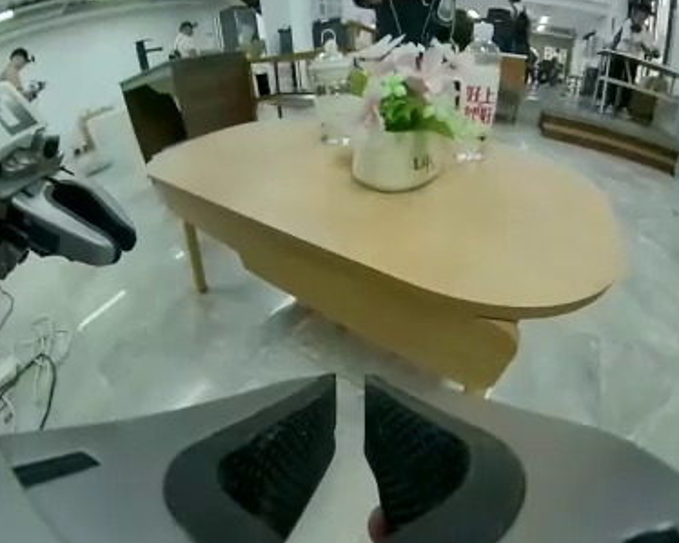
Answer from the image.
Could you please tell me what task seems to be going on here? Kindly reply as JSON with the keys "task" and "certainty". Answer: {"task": "a gripper is held open facing a table, with no object grasped yet", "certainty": "low"}
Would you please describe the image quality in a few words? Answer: Evenly lit, slightly soft, with wide-angle distortion
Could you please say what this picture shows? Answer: An open gripper faces a light wooden table holding a pot of flowers and clear bottles, in a large indoor space with people in the background.
50 cm — is the table at [407, 222] closer than that to the camera? Return JSON. Answer: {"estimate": true}
